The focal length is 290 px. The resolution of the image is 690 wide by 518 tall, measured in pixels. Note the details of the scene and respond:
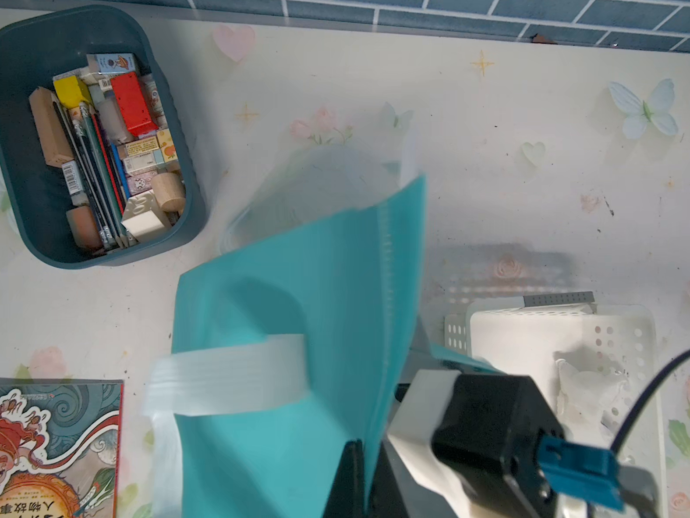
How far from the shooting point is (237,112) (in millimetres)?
393

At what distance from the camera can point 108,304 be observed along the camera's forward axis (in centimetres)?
35.8

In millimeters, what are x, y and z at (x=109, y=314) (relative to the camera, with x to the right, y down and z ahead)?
(-270, 61, 356)

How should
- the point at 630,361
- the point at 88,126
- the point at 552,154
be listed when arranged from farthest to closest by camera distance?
the point at 552,154 → the point at 88,126 → the point at 630,361

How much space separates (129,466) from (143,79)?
416 mm

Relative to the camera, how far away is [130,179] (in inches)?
14.07

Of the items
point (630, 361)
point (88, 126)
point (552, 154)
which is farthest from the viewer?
point (552, 154)

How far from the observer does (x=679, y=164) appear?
404 millimetres

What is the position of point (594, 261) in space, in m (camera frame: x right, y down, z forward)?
(0.342, 0.004, 0.381)

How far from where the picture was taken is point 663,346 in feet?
1.21

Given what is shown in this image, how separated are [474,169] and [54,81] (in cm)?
50.2

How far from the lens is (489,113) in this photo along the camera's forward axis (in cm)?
40.5

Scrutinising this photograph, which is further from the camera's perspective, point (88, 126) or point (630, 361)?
point (88, 126)

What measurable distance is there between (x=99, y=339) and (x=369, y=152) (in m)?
0.38

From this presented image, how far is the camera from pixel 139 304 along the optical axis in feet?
1.18

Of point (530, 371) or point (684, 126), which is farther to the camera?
point (684, 126)

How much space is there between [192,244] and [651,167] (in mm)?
633

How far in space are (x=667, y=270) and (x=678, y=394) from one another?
158 mm

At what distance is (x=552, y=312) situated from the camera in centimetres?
35.4

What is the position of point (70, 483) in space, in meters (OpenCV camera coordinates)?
(-0.299, 0.230, 0.328)

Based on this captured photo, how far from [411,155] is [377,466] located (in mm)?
372

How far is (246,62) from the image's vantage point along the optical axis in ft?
1.32
